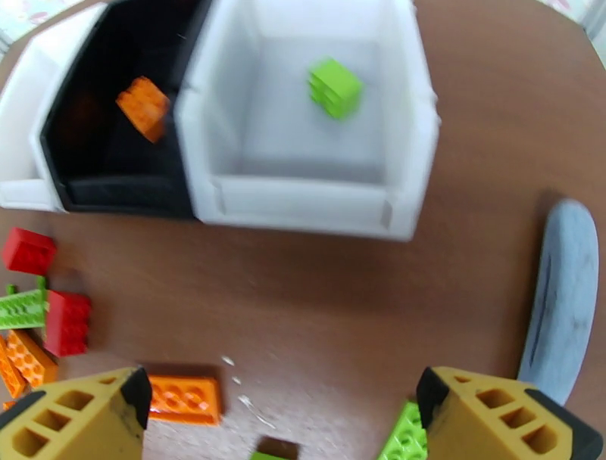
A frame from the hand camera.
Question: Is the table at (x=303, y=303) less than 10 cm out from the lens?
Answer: no

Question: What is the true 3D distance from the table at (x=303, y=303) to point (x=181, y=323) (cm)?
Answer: 8.3 cm

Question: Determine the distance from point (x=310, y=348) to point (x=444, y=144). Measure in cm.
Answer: 16.6 cm

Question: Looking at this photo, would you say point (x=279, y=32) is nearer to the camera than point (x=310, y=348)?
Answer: no

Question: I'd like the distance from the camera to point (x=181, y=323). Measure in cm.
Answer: 19.8 cm

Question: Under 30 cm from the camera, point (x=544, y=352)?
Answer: yes

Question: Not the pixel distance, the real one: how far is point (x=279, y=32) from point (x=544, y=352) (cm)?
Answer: 30.7 cm

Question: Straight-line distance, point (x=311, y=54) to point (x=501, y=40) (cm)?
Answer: 20.6 cm

